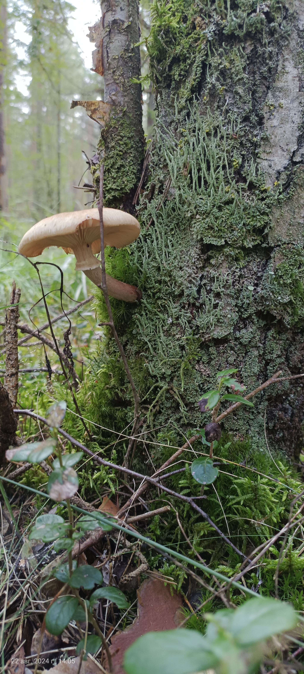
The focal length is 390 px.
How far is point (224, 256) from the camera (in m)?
0.275
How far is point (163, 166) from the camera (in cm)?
30.1
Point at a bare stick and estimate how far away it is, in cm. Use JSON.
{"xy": [111, 320], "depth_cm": 23.6}
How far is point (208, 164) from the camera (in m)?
0.281
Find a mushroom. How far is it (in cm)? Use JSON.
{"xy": [85, 242], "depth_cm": 28.0}
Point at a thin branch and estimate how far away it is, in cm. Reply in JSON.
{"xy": [133, 474], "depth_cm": 23.9}
